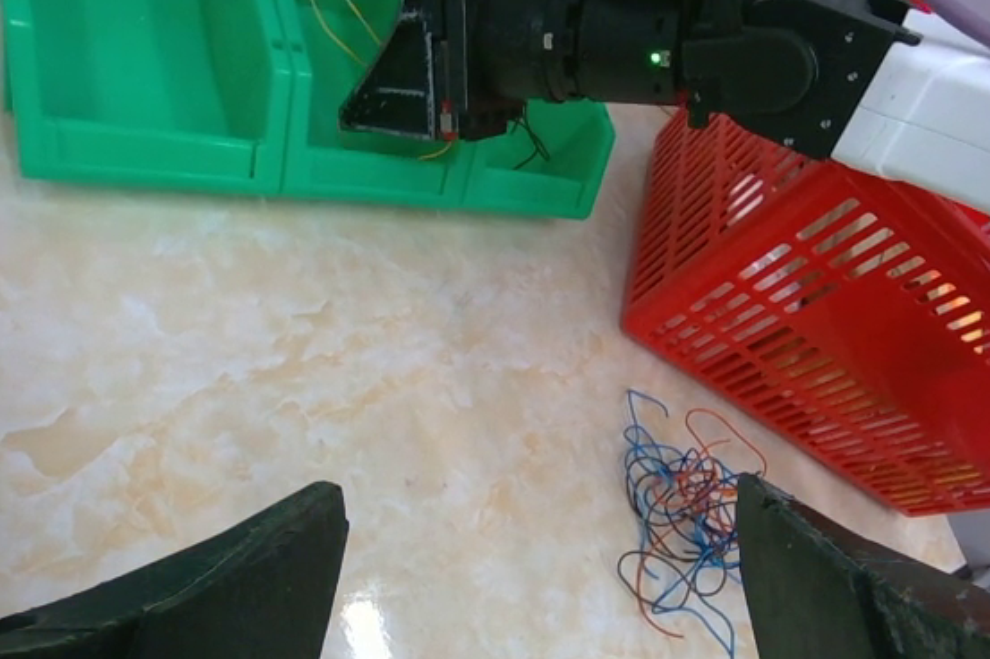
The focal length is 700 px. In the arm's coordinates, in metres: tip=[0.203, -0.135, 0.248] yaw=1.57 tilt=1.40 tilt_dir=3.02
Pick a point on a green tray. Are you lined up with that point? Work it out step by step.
Green tray: pixel (151, 81)
Where the gripper would land if it went straight down: (256, 648)
Offset right in the picture ≈ -0.120 m
Offset up in the picture ≈ 0.298 m
Picture right, in the arm's axes = (cos(yaw), sin(yaw)) = (cos(1.57), sin(1.57)) = (0.001, 1.000)
Picture up, in the arm's axes = (-sin(yaw), cos(yaw)) = (-1.000, 0.001)
Move = offset right · picture right + offset up · picture up = -0.120 · (0.001, 1.000) + 0.298 · (-1.000, 0.001) = (-0.298, -0.120) m
New position = tip + move = (0.203, -0.135) + (-0.298, -0.120) = (-0.095, -0.255) m
Length of the move = √((-0.298)² + (-0.120)²) = 0.321 m
Lined up (within 0.02 m)? 0.321 ≥ 0.02, so no
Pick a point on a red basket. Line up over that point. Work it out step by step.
Red basket: pixel (894, 328)
Where the gripper would land if it went straight down: (256, 648)
Offset right in the picture ≈ 0.331 m
Offset up in the picture ≈ 0.211 m
Picture right, in the arm's axes = (cos(yaw), sin(yaw)) = (cos(1.57), sin(1.57)) = (0.001, 1.000)
Picture up, in the arm's axes = (-sin(yaw), cos(yaw)) = (-1.000, 0.001)
Move = offset right · picture right + offset up · picture up = 0.331 · (0.001, 1.000) + 0.211 · (-1.000, 0.001) = (-0.211, 0.331) m
New position = tip + move = (0.203, -0.135) + (-0.211, 0.331) = (-0.008, 0.196) m
Length of the move = √((-0.211)² + 0.331²) = 0.393 m
Lined up before the move (within 0.02 m)? 0.393 ≥ 0.02, so no
